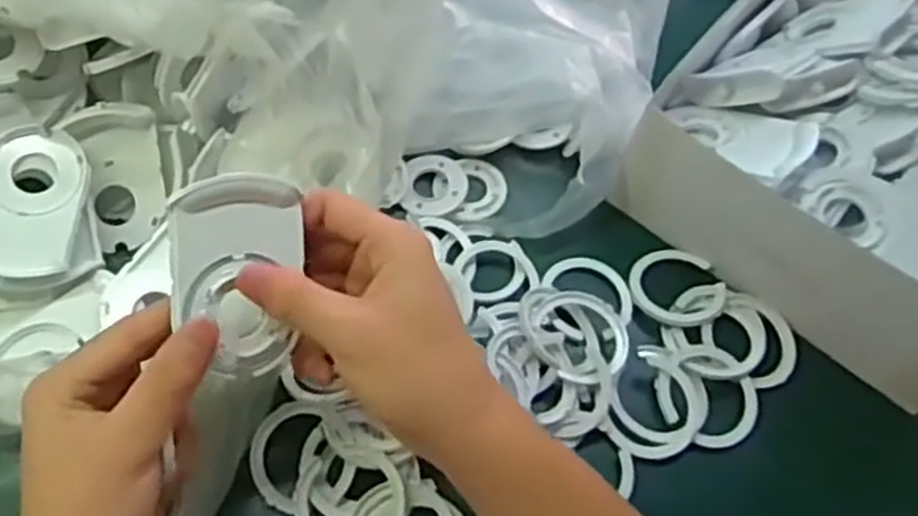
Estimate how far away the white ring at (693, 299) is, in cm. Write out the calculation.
Edge pixels: (630, 290), (728, 290)
True span: about 5.5 cm
Span in pixels = 728 - 630 = 98 px
Focal length: about 830 px
Distance from the camera = focal length * true span / span in pixels = 830 * 5.5 / 98 = 46.6 cm
